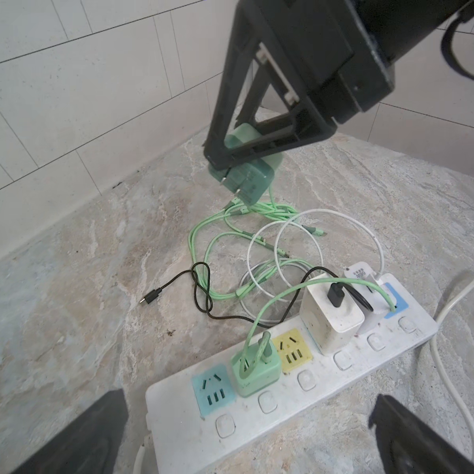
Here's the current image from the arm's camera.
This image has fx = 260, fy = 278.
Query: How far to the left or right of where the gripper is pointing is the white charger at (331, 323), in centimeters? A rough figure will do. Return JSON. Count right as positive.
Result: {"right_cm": 7}
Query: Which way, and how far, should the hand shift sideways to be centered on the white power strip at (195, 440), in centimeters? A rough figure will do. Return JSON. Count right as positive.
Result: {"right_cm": -4}
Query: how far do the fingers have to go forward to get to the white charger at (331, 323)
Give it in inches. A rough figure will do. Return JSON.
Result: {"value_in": 5}
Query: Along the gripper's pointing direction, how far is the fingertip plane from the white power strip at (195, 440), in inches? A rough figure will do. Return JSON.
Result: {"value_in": 3}
